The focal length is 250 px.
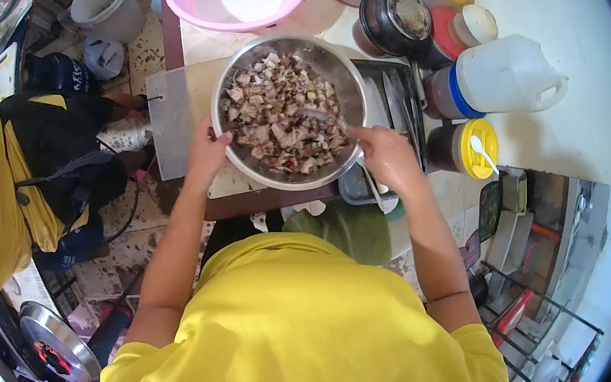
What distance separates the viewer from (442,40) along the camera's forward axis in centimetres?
43.5

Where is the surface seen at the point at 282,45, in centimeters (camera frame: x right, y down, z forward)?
(-4.1, -31.3, 47.1)

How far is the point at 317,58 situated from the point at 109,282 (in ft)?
5.35

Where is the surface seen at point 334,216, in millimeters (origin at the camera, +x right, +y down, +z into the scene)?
(76, 65, 644)

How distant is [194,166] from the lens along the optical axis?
33.7cm

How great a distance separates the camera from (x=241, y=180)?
1.744 ft

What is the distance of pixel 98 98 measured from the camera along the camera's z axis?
442mm

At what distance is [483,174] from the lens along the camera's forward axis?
49.8cm

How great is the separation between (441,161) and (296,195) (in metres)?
0.45

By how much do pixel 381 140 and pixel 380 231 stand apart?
0.962ft

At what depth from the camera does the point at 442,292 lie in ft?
1.04

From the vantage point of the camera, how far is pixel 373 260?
1.675 feet

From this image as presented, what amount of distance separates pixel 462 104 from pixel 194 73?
603 millimetres

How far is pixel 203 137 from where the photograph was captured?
1.170 feet

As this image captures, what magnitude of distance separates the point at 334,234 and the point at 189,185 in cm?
35.7

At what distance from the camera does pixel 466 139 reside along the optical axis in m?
0.47

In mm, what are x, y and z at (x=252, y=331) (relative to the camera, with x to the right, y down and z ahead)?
(-37, 108, 167)
